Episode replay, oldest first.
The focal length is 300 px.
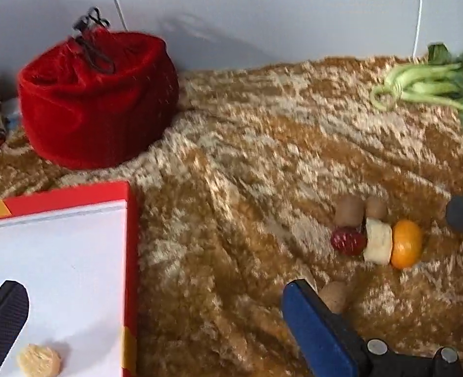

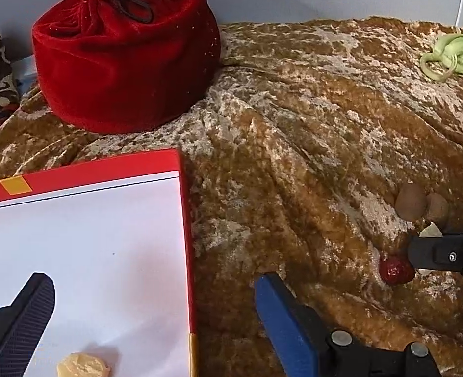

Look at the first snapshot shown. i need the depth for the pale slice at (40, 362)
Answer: 136 millimetres
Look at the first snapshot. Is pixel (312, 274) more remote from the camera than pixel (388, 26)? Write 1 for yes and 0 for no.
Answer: 0
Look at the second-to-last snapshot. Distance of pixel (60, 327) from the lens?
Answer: 168 millimetres
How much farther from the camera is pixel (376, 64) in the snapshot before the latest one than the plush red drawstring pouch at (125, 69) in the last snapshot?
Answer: 164 millimetres
